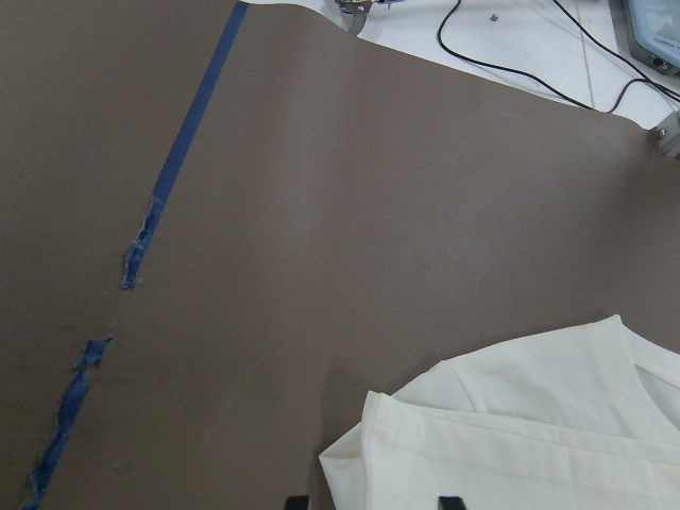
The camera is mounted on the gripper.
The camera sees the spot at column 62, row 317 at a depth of 9.7 in.
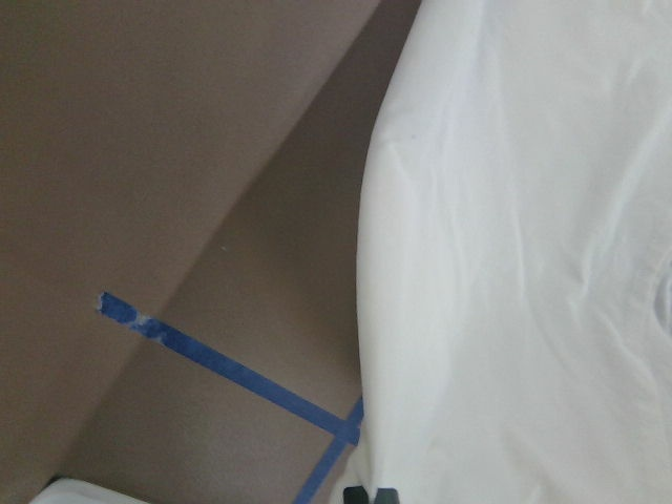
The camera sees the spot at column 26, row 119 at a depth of 8.5 in.
